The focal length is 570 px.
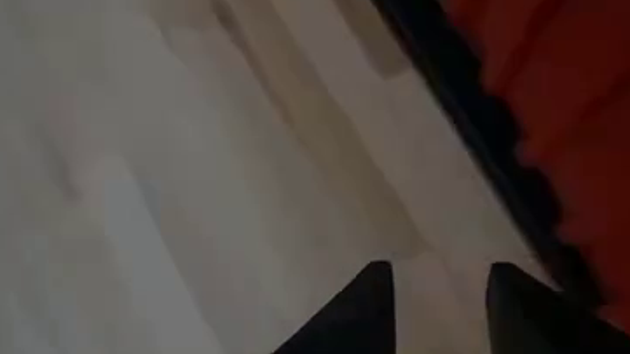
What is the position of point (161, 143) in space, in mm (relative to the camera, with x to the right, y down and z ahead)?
(-64, -14, 249)

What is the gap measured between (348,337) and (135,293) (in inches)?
6.93

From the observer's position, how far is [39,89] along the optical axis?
25.7 cm

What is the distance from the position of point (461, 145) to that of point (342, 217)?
61mm

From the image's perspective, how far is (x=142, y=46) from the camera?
10.32 inches

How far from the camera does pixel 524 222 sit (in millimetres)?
225

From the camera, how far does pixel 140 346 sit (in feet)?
0.738

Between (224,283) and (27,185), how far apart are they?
0.090m

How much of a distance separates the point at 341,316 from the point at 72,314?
0.181 metres

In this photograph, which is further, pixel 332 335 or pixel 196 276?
pixel 196 276

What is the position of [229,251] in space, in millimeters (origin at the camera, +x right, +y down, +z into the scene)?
(-34, 30, 234)

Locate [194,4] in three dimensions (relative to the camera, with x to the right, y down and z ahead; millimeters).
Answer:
(-54, -79, 268)

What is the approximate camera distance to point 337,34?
0.859 ft

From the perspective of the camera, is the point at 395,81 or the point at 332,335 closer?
the point at 332,335

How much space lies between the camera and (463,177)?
241 mm

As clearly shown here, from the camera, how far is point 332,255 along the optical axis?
0.233 metres

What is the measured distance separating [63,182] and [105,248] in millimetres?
34

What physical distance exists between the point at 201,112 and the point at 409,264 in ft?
0.361

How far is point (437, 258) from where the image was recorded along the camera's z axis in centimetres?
23.1

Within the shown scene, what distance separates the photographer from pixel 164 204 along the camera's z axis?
241 mm
